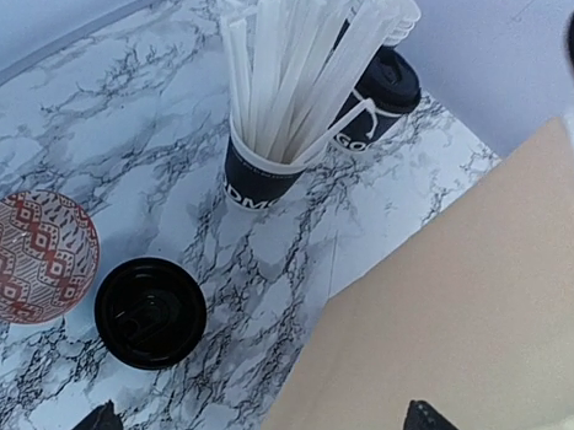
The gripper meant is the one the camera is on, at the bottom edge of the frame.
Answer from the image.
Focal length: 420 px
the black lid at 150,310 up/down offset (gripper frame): Down: 12.3 cm.
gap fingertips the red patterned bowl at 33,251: 32.6 cm.
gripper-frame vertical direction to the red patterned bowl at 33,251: Down.
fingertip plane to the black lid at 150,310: 20.3 cm.
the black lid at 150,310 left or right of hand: Left.
